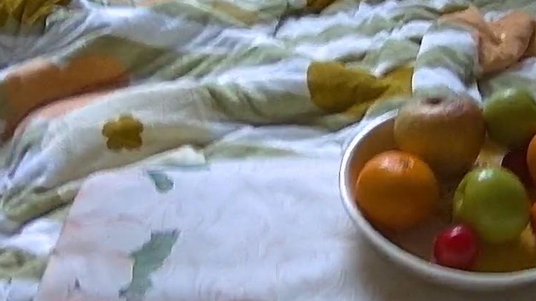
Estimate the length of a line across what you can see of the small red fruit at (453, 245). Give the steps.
True size: about 2.9 cm
Opposite edges: (434, 242), (478, 249)
Size in the image = sqrt((478 - 434)^2 + (249 - 242)^2) = 45 px
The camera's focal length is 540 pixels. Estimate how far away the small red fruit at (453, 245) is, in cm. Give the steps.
Distance from the camera = focal length * true size / size in the image = 540 * 2.9 / 45 = 34.8 cm
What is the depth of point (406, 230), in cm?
37.4
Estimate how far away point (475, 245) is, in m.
0.334
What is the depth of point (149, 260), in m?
0.388
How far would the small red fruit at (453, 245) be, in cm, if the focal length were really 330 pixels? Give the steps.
Distance from the camera = focal length * true size / size in the image = 330 * 2.9 / 45 = 21.3 cm
